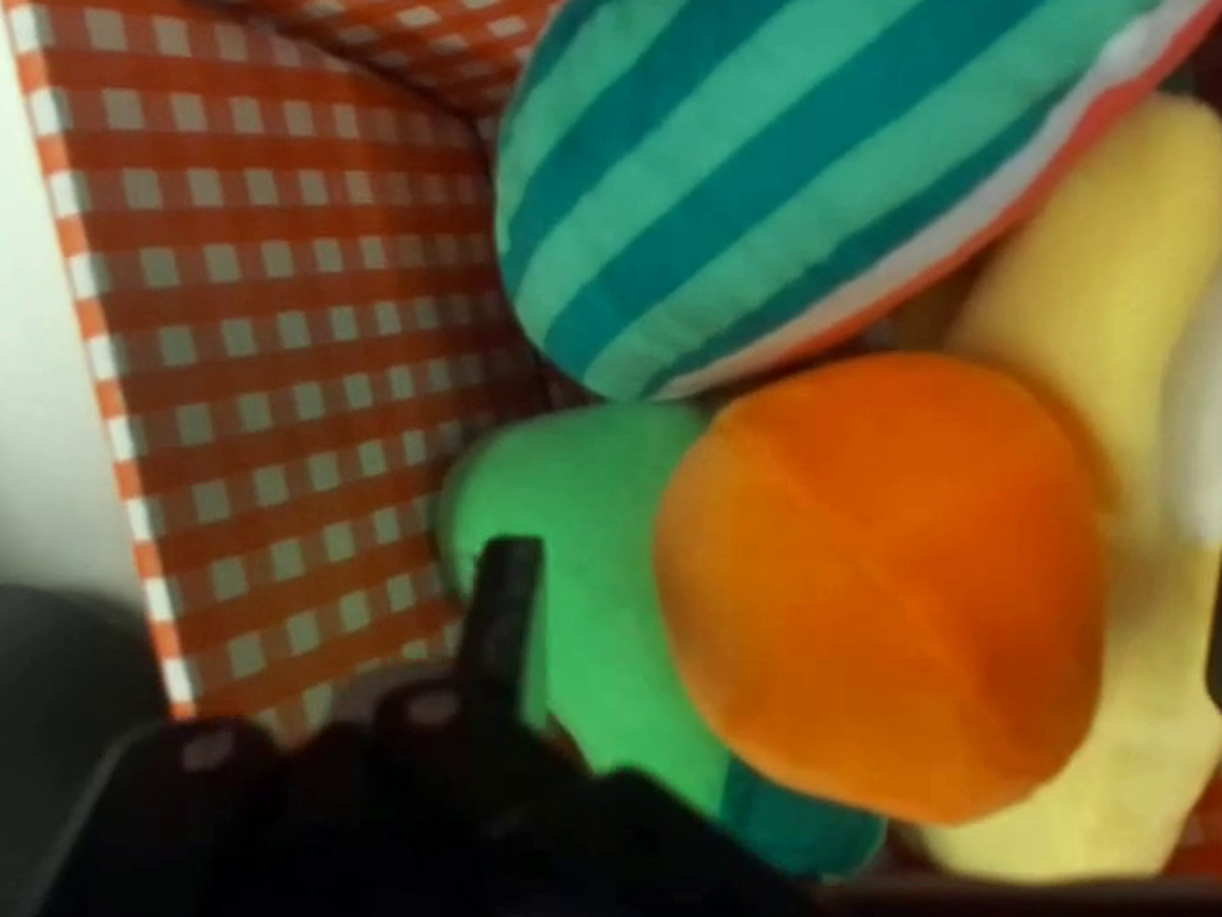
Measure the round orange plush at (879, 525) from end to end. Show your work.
Actual size ≈ 5.2 cm
Opposite edges: (879, 356), (879, 810)
Size in pixels = 810 − 356 = 454 px
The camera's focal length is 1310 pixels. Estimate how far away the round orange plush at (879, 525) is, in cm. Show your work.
Depth = focal length × actual size ÷ size in pixels = 1310 × 5.2 ÷ 454 = 15.0 cm
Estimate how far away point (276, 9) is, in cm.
18.9
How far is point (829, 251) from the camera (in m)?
0.134
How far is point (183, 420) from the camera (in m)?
0.172
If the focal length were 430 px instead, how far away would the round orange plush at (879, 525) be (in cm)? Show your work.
Depth = focal length × actual size ÷ size in pixels = 430 × 5.2 ÷ 454 = 4.9 cm
